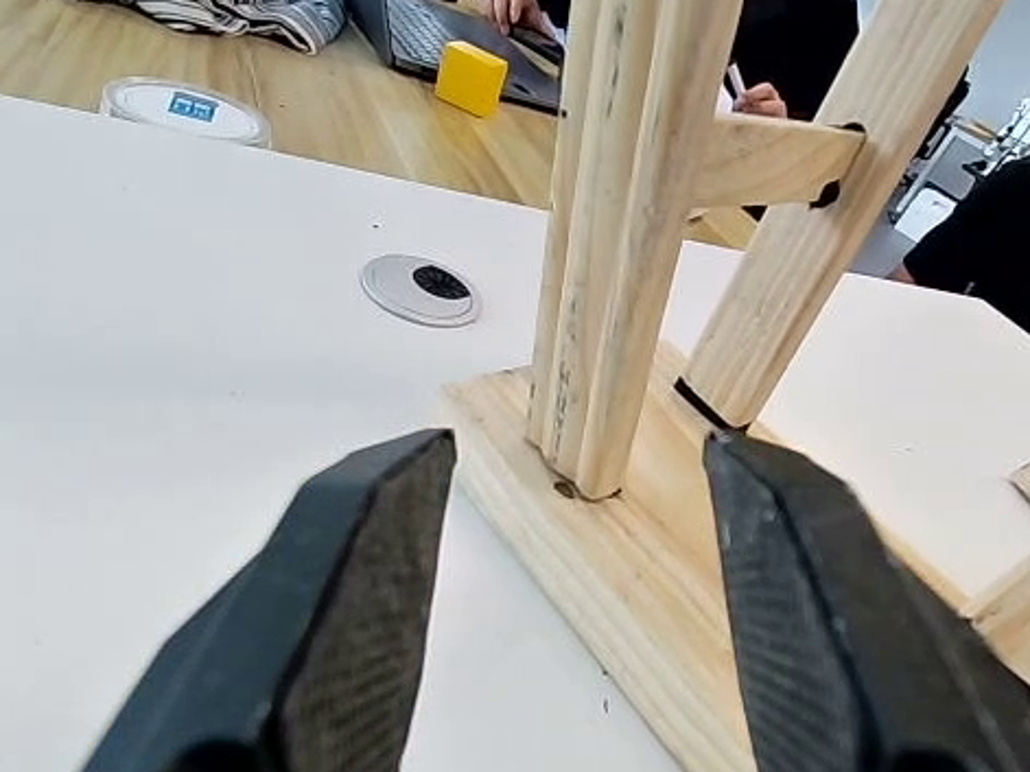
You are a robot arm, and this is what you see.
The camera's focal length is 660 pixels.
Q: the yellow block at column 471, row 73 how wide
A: 62 millimeters
